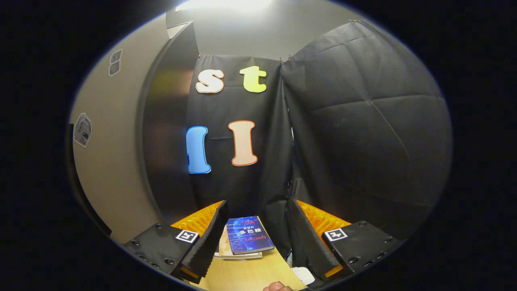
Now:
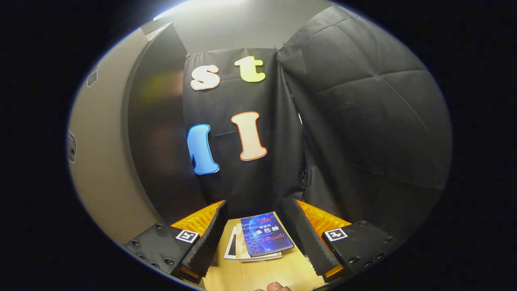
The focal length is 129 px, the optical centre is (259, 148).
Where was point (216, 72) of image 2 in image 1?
[221, 78]
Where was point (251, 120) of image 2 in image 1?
[246, 129]
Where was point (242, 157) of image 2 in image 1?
[234, 162]
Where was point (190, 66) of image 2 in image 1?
[198, 67]
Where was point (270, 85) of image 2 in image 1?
[269, 97]
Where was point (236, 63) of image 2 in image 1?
[241, 71]
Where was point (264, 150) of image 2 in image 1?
[255, 158]
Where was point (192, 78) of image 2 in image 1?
[198, 80]
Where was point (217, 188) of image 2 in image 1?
[207, 188]
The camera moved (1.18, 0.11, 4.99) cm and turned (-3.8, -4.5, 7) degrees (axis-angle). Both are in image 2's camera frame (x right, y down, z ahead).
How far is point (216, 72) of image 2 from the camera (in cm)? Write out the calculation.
Same point in image 1: (221, 78)
Lens distortion: too large to triangulate
Depth ≈ 67.9 cm
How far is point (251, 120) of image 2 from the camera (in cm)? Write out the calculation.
Same point in image 1: (246, 129)
Lens distortion: small
With the camera's turn undone = (246, 129) rotated by (3.8, 4.5, -7) degrees = (253, 121)
Shift in x = 253 - 251 = 2 px, too small to triangulate
Depth ≈ 75.6 cm
